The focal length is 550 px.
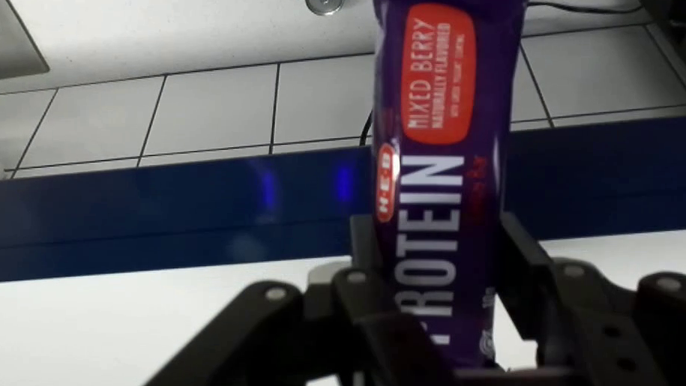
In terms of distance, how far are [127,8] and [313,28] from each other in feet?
0.974

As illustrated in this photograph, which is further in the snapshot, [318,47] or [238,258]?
[318,47]

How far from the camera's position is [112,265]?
26.6 centimetres

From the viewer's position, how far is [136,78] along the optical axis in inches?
37.86

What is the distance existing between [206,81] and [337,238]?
73.9 centimetres

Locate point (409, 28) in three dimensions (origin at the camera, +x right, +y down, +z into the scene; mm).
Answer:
(16, -41, 136)

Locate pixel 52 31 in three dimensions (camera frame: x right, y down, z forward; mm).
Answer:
(-479, -266, 890)

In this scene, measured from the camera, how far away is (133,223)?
284 millimetres

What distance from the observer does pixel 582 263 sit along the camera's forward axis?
130 millimetres

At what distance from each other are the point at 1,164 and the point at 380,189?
2.832 ft

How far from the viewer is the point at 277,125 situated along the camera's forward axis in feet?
2.754

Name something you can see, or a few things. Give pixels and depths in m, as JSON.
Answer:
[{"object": "flat purple wrapped bar", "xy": [441, 136], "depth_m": 0.142}]

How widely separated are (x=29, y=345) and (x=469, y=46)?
304mm

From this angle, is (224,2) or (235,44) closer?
(224,2)

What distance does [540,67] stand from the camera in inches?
34.09

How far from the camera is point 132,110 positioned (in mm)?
902

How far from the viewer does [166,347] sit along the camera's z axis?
31.8 cm

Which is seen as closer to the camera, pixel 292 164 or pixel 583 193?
pixel 583 193
